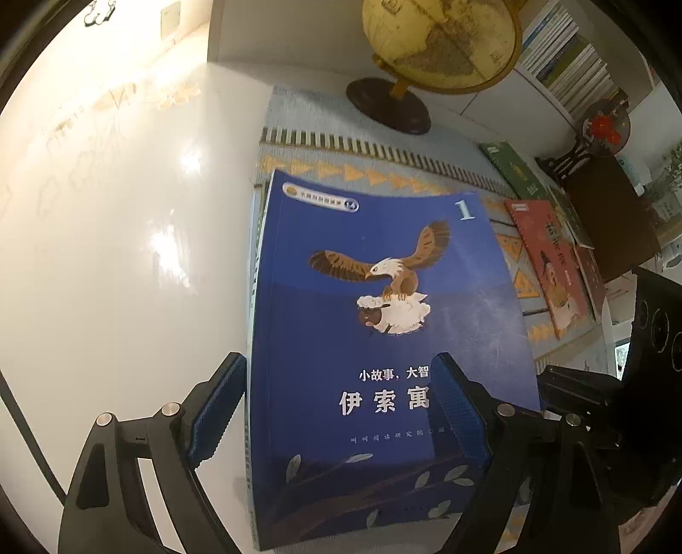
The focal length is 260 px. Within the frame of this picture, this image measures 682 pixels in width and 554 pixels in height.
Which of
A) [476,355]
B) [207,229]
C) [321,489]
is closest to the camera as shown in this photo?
[321,489]

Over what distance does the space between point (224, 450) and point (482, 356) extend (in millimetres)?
170

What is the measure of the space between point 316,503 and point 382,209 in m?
0.195

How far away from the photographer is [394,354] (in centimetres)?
14.2

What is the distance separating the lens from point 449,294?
0.517 feet

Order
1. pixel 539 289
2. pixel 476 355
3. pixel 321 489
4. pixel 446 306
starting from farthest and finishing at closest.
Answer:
pixel 539 289, pixel 446 306, pixel 476 355, pixel 321 489

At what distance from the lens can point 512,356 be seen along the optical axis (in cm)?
12.4

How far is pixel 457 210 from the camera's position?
0.186 meters

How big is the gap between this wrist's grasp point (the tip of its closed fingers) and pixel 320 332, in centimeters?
1.6

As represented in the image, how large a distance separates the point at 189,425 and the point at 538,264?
16.72 inches

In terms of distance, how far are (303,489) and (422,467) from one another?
2.56 inches

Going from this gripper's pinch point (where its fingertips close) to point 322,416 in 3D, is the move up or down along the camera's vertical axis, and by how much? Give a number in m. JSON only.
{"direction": "down", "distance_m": 0.033}

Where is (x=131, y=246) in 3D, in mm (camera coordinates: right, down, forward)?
(-161, -29, 156)

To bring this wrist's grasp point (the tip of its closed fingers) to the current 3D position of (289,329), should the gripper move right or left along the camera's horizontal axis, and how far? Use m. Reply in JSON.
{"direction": "left", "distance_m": 0.026}

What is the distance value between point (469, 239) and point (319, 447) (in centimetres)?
16.7

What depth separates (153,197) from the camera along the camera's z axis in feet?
0.574

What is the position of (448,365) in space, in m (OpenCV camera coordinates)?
(0.046, 0.034, 0.098)

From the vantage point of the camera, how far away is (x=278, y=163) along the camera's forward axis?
8.74 inches

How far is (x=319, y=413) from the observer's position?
0.122m

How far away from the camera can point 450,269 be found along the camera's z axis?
0.166 metres

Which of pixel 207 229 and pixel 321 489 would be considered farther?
pixel 207 229

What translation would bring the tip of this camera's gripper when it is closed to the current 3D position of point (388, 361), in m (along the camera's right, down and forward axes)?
(0.028, 0.008, 0.009)

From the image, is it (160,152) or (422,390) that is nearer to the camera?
(422,390)

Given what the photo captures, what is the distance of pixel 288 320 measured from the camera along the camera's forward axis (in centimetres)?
13.7

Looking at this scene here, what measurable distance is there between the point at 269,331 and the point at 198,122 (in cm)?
24.7

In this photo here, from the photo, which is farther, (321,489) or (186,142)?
(186,142)

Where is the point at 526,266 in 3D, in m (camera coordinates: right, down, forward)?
(0.262, -0.024, 0.297)
